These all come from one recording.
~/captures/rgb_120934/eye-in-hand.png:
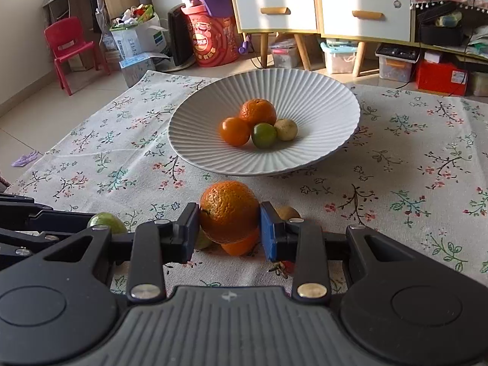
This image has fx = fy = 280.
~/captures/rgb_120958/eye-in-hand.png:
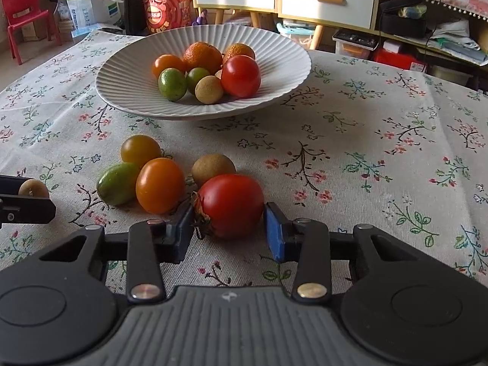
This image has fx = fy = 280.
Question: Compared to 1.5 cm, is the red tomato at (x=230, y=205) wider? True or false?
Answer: true

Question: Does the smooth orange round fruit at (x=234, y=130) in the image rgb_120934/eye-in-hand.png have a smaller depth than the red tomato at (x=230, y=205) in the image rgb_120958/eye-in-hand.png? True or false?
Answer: false

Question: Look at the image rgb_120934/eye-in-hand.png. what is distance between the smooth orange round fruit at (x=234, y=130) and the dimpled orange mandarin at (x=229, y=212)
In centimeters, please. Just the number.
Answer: 17.0

